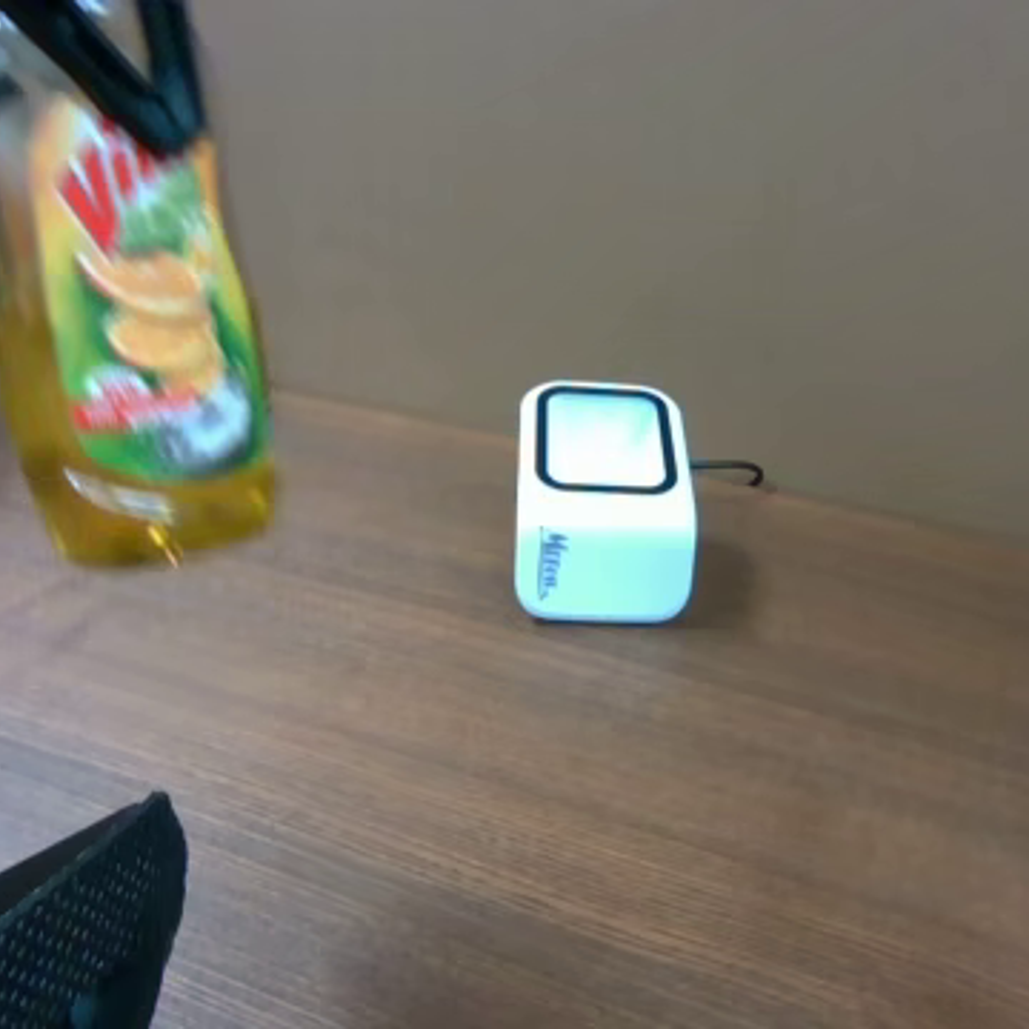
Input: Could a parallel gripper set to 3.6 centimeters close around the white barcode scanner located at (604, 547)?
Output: No
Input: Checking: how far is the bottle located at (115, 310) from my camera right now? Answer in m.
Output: Approximately 0.205 meters
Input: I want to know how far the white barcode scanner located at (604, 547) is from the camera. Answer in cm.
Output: Approximately 45.4 centimeters
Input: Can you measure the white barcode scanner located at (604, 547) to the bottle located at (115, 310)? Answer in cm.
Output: Approximately 27.6 centimeters
